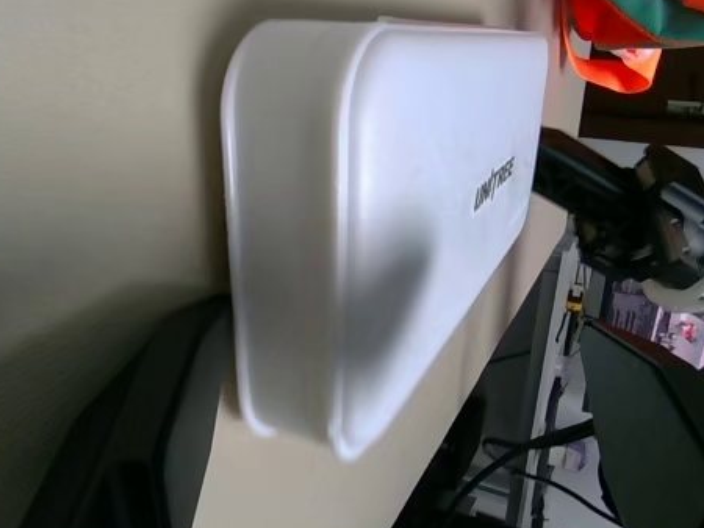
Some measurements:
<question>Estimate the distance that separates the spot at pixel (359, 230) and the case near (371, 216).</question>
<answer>0.4 cm</answer>
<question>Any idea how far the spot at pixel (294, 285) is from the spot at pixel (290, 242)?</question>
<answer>0.8 cm</answer>
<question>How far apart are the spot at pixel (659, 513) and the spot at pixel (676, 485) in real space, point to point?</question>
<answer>0.7 cm</answer>
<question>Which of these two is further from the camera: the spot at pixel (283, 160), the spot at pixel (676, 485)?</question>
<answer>the spot at pixel (283, 160)</answer>
